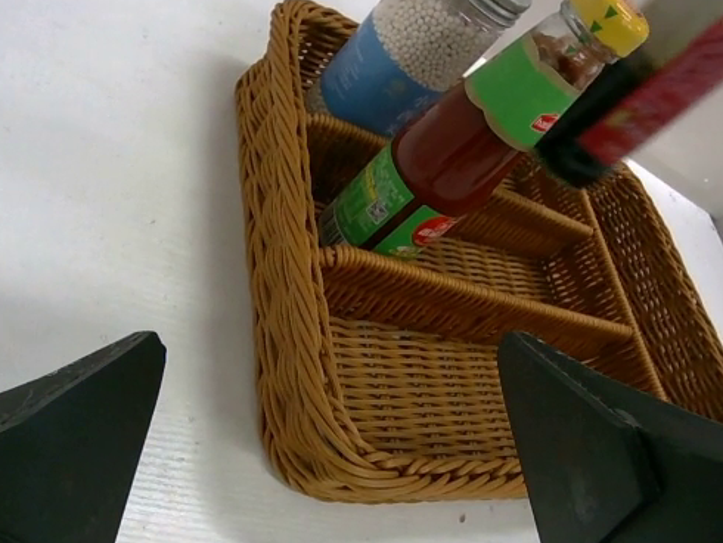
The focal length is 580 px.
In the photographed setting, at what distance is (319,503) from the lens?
0.26m

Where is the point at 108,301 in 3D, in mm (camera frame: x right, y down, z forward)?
(-113, 13, 252)

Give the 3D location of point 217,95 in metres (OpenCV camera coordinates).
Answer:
(-0.090, -0.111, 0.359)

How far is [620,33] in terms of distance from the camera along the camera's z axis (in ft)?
0.70

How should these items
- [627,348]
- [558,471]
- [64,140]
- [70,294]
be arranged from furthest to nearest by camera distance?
[627,348]
[64,140]
[70,294]
[558,471]

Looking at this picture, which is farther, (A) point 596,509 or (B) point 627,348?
(B) point 627,348

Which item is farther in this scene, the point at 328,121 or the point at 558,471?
the point at 328,121

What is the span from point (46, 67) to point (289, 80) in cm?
12.6

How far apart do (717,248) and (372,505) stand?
0.73 meters

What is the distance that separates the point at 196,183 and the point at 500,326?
7.74 inches

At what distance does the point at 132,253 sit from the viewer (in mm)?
271

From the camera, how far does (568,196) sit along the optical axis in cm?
46.5

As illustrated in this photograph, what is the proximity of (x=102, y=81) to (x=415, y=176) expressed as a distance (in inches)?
7.22

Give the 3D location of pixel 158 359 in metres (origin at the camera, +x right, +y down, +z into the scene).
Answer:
(-0.054, 0.023, 0.150)

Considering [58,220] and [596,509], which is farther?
[58,220]

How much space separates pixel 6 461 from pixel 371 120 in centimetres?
27.2

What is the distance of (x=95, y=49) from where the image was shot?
0.32m

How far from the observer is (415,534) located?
0.28 meters

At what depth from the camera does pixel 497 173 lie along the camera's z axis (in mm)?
261

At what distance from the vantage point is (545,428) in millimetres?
116

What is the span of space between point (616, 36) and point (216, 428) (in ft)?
0.74

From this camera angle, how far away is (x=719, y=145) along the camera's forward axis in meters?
0.78

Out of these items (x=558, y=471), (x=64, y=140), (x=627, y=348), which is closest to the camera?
(x=558, y=471)
